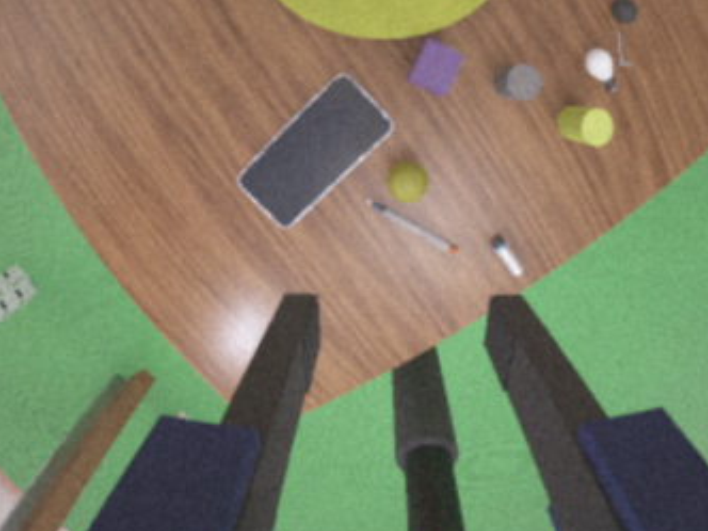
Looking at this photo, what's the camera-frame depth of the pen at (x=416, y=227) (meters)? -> The pen at (x=416, y=227) sits about 0.408 m away.
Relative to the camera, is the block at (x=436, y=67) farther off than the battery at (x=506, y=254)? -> no
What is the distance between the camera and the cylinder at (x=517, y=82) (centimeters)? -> Depth: 31.0 cm.
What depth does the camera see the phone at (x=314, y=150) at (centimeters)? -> Estimated at 38.4 cm.
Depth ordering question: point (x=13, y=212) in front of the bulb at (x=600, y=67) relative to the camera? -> no
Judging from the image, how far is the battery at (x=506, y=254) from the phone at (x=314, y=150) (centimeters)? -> ~22.4 cm
